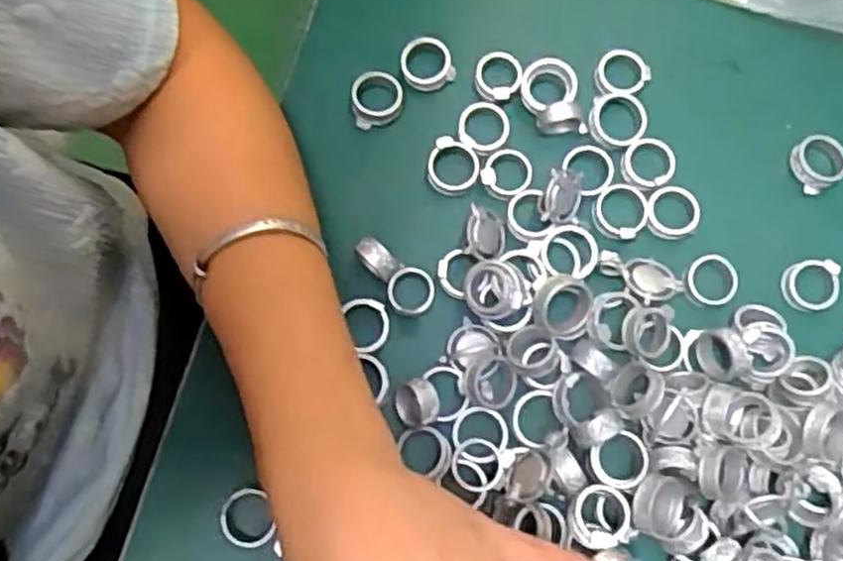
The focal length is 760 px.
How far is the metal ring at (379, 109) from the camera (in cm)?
38.5
